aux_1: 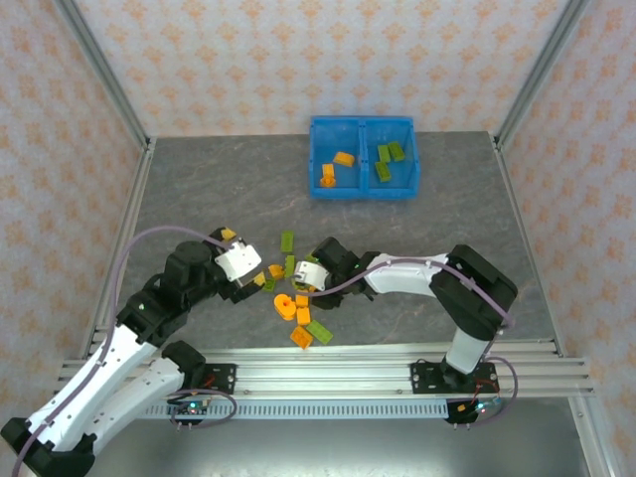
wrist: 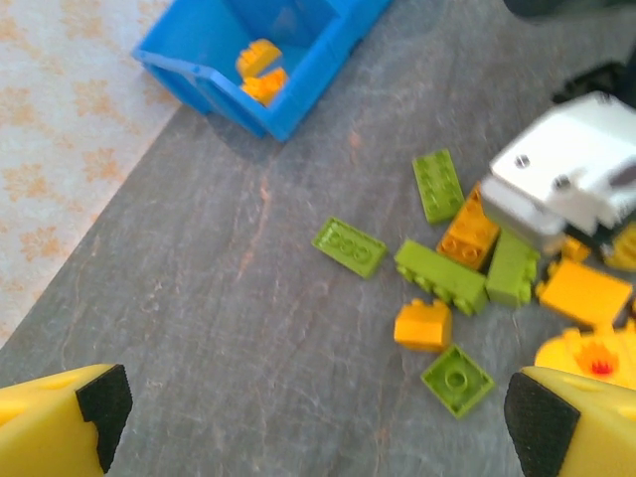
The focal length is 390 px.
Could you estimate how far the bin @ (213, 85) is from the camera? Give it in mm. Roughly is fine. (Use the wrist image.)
Around 382 millimeters.
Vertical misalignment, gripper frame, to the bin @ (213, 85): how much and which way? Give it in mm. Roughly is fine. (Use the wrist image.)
42 millimeters up.
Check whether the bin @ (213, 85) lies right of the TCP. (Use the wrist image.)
No.
